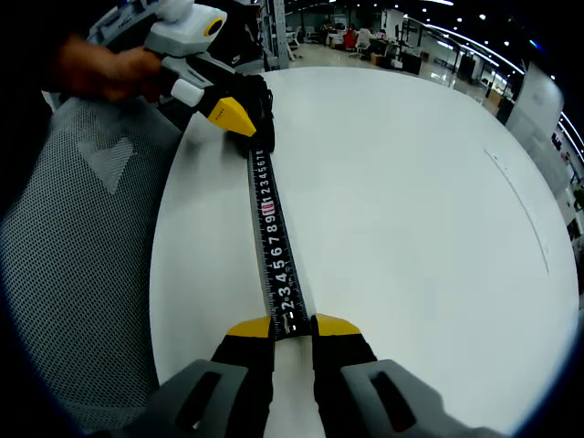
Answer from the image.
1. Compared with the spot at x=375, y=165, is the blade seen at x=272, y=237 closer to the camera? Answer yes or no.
yes
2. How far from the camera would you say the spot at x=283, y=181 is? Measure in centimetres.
19.3
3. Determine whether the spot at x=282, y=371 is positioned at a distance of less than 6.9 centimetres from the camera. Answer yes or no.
no
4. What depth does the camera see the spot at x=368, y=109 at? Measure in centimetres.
27.5
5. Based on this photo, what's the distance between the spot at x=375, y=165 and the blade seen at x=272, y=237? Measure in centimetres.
14.5
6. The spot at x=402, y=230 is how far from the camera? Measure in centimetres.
15.8
